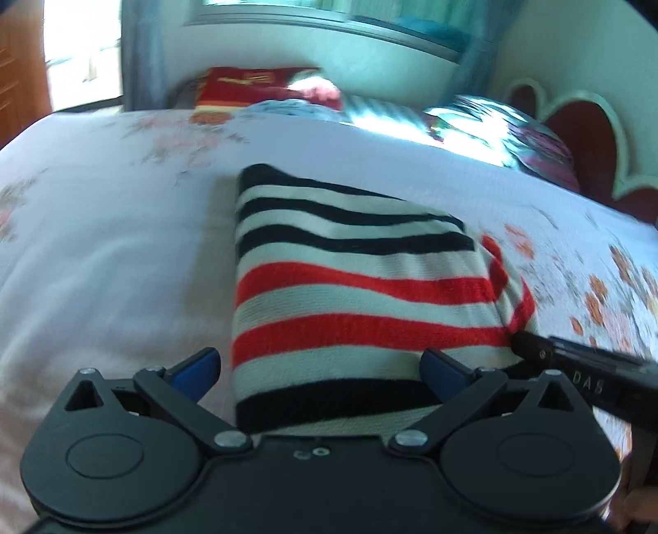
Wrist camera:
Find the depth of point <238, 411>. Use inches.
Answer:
~5.1 inches
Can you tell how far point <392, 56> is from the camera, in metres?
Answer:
~1.412 metres
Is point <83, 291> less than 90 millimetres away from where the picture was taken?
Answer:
no
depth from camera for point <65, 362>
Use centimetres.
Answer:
~14.4 centimetres
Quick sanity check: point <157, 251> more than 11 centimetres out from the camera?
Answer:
yes
